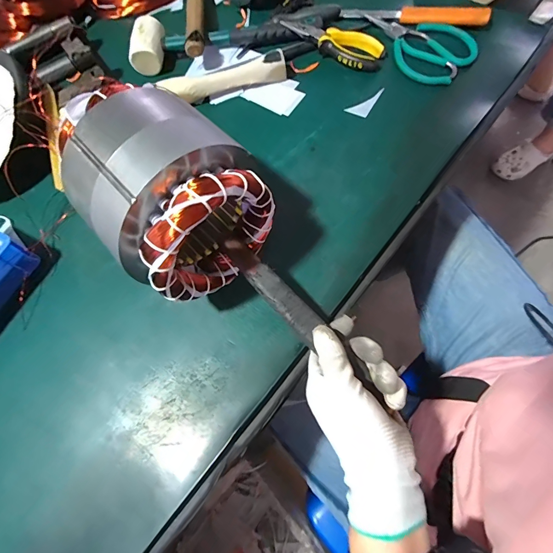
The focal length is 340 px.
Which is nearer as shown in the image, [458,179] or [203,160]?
[203,160]

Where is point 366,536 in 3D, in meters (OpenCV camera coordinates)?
(0.066, 0.190, 0.249)

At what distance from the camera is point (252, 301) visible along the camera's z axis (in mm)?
373

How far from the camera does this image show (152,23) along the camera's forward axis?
0.503 metres

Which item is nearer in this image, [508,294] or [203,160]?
[203,160]

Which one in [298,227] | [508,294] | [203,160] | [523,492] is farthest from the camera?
[508,294]

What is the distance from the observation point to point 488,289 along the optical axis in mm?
504

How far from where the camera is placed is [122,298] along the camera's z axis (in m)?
0.395

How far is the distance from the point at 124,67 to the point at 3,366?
47.6 centimetres

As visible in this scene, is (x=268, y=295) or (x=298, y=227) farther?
(x=298, y=227)

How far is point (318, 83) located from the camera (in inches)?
18.97

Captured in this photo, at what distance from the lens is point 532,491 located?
0.213 m

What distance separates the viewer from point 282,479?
0.598m

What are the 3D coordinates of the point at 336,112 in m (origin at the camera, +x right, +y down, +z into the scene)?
(0.081, -0.219, 0.456)

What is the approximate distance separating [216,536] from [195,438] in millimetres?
640

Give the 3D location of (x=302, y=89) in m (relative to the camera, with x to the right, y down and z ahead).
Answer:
(0.036, -0.262, 0.477)

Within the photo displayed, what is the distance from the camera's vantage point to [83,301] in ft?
1.306

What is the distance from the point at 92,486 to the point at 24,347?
0.170 m

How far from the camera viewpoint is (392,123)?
445 mm

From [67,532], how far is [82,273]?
26.1 centimetres

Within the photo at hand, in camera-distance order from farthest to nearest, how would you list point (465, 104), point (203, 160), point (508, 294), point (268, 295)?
point (508, 294), point (465, 104), point (268, 295), point (203, 160)

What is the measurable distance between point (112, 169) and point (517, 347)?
1.733 feet

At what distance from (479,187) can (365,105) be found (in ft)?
3.321
